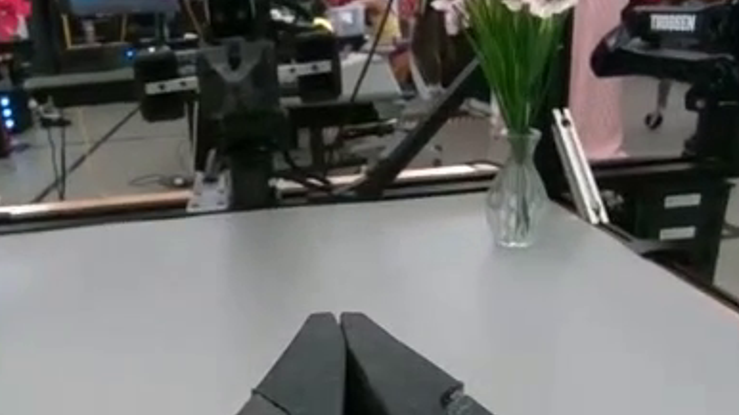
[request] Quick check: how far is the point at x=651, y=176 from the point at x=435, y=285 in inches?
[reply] 16.8 in
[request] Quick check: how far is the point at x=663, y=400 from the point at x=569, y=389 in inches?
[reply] 2.1 in
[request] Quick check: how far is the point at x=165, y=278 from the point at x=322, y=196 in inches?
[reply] 10.2 in
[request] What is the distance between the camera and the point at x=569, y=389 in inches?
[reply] 16.2 in
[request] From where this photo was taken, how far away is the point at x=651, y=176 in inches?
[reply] 33.4 in
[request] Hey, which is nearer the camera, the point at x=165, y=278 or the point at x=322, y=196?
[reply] the point at x=165, y=278
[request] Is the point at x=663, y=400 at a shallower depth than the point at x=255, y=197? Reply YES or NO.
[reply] YES
